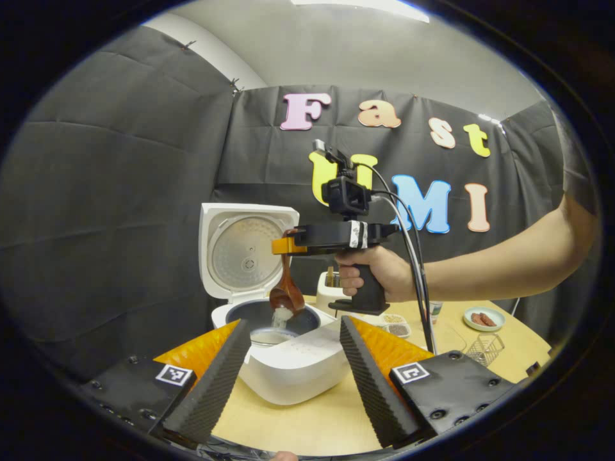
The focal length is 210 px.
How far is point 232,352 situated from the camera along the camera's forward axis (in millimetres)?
95

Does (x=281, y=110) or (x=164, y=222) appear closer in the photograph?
(x=164, y=222)

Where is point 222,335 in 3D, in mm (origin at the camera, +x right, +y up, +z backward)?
(-55, -79, -109)

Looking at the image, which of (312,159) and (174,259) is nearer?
(174,259)

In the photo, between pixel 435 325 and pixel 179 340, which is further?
pixel 179 340

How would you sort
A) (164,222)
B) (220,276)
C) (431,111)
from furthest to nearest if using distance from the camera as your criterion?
(431,111), (164,222), (220,276)

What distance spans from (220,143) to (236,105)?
1.228 feet

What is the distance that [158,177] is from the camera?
2.332 feet

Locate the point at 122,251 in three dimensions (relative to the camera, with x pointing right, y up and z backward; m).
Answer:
(-0.739, -0.091, -0.561)

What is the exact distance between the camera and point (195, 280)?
3.071 feet

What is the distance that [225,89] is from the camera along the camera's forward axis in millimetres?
986

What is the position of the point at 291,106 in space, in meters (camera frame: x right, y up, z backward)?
(-0.081, 0.878, -1.052)

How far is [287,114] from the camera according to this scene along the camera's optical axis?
3.457 feet

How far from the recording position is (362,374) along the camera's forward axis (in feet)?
0.26

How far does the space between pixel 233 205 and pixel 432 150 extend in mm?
1149

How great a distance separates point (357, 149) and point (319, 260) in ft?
2.33

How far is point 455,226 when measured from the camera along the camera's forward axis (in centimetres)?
95.1

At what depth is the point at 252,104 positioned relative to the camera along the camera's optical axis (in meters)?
1.07

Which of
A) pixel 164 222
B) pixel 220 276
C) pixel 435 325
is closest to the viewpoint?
pixel 220 276

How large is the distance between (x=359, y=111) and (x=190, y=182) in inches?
42.22

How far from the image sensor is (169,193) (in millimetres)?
782

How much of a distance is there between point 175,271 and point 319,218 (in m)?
0.79

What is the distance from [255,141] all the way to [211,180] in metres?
0.37
